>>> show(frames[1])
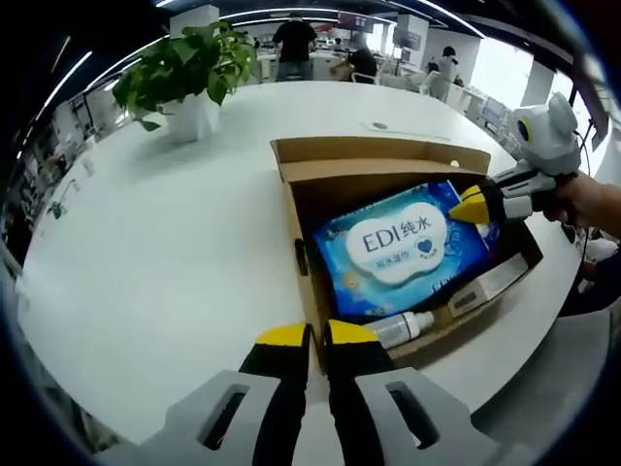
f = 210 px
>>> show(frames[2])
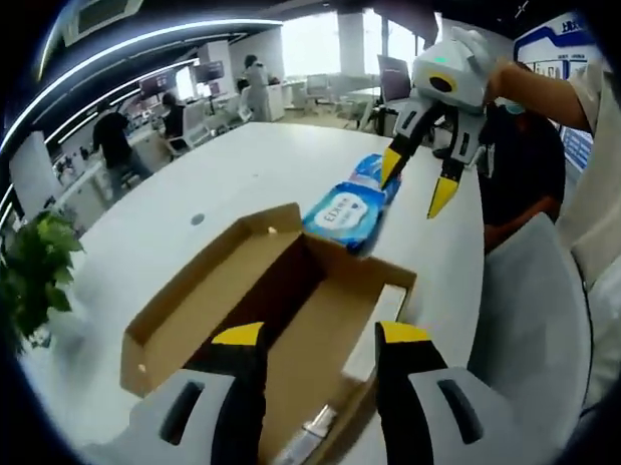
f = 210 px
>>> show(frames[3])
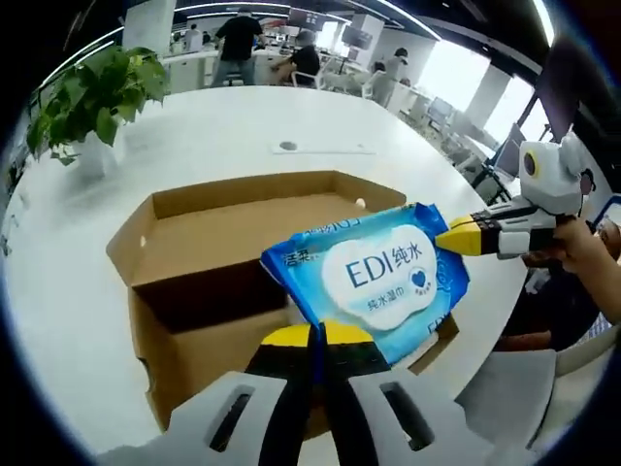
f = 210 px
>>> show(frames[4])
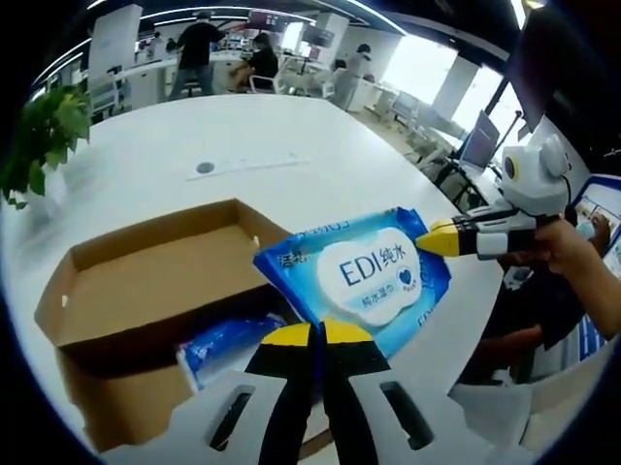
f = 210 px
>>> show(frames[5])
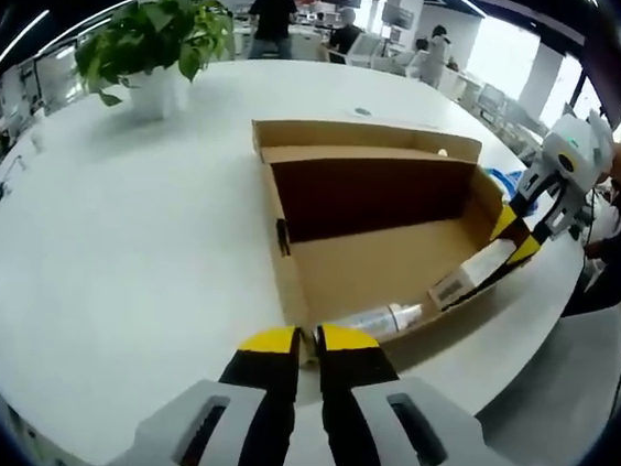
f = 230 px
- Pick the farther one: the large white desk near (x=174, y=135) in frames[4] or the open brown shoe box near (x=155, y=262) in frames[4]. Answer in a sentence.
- The large white desk, it's more distant.
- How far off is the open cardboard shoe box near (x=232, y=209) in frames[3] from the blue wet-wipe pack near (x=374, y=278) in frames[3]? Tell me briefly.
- ~21.4 cm
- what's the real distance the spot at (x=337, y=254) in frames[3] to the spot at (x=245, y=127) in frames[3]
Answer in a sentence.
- It comes to 48.8 cm.
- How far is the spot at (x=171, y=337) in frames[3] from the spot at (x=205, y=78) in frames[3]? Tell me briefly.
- About 356.7 cm apart.
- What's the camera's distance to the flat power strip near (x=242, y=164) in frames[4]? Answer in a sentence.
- The depth is 40.6 cm.
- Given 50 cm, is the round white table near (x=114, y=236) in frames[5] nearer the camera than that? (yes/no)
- yes
